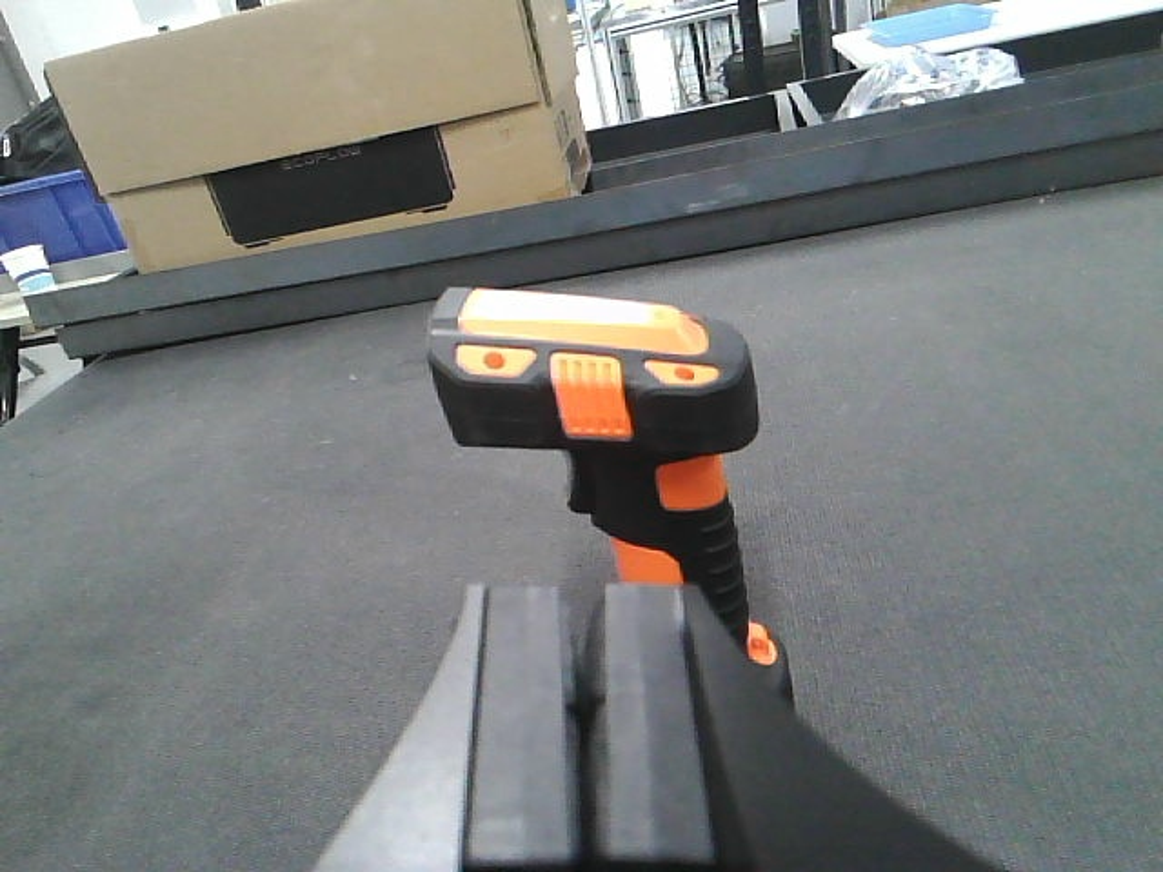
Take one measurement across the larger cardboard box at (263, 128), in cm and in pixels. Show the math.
True size ≈ 50.6 cm
Edge pixels: (85, 160), (574, 74)
Size in pixels = √((574 − 85)² + (160 − 74)²) = 497 px
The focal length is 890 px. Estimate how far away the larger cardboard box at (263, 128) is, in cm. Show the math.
Depth = focal length × true size ÷ size in pixels = 890 × 50.6 ÷ 497 = 90.6 cm
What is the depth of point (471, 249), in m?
0.889
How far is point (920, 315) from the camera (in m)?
0.643
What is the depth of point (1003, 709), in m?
0.333
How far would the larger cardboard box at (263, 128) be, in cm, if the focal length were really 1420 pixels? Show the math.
Depth = focal length × true size ÷ size in pixels = 1420 × 50.6 ÷ 497 = 144.6 cm
